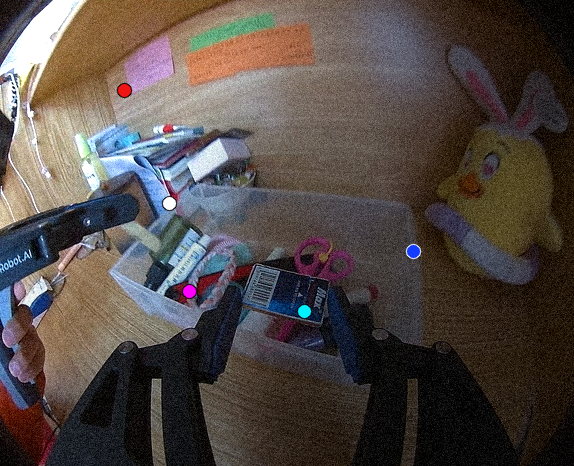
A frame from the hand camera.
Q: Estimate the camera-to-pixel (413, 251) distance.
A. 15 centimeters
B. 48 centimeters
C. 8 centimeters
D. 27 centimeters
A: A.
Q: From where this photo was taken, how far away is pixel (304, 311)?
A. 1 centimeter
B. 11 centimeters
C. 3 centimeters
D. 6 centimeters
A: B.
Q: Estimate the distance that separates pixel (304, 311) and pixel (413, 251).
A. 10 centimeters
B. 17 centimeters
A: A.
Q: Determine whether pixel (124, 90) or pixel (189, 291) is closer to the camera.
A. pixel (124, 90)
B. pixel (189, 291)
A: B.
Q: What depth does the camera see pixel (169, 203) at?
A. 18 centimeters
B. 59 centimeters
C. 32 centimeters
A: C.
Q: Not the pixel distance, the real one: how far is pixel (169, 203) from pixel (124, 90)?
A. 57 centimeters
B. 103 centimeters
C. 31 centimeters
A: C.
